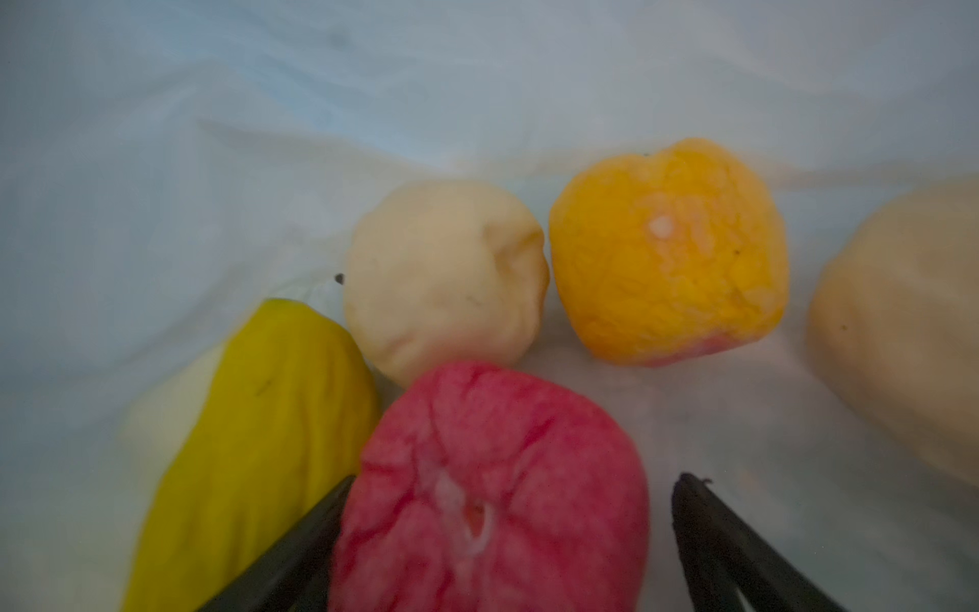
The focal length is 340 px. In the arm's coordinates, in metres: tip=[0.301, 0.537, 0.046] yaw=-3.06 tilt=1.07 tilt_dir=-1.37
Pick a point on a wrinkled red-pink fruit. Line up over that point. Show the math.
Wrinkled red-pink fruit: at (477, 424)
Where the gripper would land: (511, 490)
Offset right in the picture ≈ -0.001 m
Offset up in the picture ≈ 0.009 m
Picture right, in the arm's axes = (cos(yaw), sin(yaw)) = (cos(-3.06), sin(-3.06)) = (-0.997, -0.082)
Picture up, in the arm's axes = (-sin(yaw), cos(yaw)) = (0.082, -0.997)
Move = offset right × picture right + offset up × picture up = -0.001 × (-0.997, -0.082) + 0.009 × (0.082, -0.997) = (0.002, -0.009) m
Target = tip + move = (0.301, 0.537) + (0.002, -0.009) = (0.303, 0.528) m
Length of the move = √(0.002² + (-0.009)²) = 0.009 m
Already lined up (within 0.02 m)? 0.009 < 0.02, so yes
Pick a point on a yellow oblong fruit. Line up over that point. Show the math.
Yellow oblong fruit: at (254, 450)
Where the gripper would land: (511, 490)
Offset right in the picture ≈ -0.066 m
Offset up in the picture ≈ 0.008 m
Picture right, in the arm's axes = (cos(yaw), sin(yaw)) = (cos(-3.06), sin(-3.06)) = (-0.997, -0.082)
Picture up, in the arm's axes = (-sin(yaw), cos(yaw)) = (0.082, -0.997)
Move = offset right × picture right + offset up × picture up = -0.066 × (-0.997, -0.082) + 0.008 × (0.082, -0.997) = (0.066, -0.003) m
Target = tip + move = (0.301, 0.537) + (0.066, -0.003) = (0.367, 0.534) m
Length of the move = √(0.066² + (-0.003)²) = 0.066 m
Already lined up (within 0.02 m)? 0.066 ≥ 0.02, so no
